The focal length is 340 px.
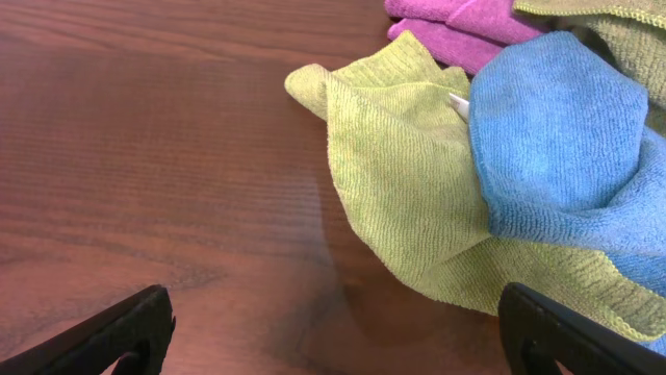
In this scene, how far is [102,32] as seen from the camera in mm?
292

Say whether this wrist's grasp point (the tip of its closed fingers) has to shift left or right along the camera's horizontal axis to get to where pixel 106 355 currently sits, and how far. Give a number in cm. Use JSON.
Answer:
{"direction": "left", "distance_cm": 4.6}

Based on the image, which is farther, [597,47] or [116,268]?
[597,47]

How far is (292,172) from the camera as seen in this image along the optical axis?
229 mm

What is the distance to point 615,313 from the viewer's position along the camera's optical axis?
0.494 feet

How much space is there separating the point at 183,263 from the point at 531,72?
0.797 feet

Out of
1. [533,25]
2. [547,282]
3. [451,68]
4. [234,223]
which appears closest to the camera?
[547,282]

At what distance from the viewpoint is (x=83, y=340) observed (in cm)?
6.4

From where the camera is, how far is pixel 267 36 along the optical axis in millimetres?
302

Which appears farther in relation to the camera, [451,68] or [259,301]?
[451,68]

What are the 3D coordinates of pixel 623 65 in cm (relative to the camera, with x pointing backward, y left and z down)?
(-19.9, -17.5, -7.2)

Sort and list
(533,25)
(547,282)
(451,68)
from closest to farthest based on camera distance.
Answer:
(547,282), (533,25), (451,68)

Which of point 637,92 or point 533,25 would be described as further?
point 533,25

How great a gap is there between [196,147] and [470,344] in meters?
0.210

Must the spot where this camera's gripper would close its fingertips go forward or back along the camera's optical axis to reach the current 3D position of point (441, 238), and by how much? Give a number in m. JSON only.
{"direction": "forward", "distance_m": 0.065}

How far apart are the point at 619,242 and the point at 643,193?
0.029 m

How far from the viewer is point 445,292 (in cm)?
18.0

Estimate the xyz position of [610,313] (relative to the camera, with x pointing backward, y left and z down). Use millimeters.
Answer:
(-151, -126, 57)

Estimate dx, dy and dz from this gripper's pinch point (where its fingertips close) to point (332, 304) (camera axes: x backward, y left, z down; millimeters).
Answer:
(-91, -2, 30)

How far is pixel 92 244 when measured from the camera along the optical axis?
0.639 feet

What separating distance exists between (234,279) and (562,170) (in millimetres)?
188

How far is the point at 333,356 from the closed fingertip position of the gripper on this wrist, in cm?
9.4

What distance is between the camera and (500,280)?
0.574 ft

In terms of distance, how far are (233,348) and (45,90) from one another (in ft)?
0.796

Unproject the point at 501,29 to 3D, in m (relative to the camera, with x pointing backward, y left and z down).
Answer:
(-0.253, -0.130, -0.118)

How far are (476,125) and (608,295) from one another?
4.34 inches

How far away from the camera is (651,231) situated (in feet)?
0.485
